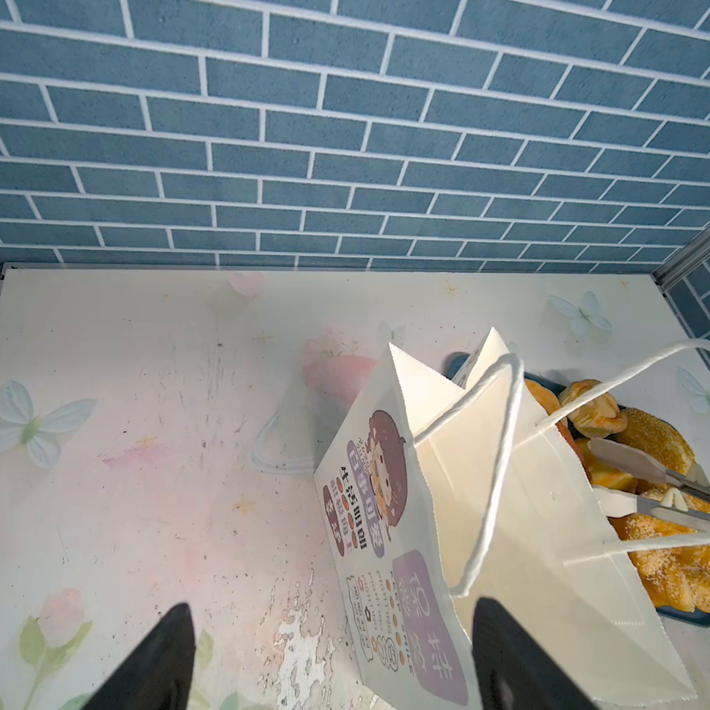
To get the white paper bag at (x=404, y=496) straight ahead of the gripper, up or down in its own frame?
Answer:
down
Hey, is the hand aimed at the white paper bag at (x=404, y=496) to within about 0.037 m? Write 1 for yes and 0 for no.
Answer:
0
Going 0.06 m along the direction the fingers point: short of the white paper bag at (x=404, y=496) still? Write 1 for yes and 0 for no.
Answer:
1
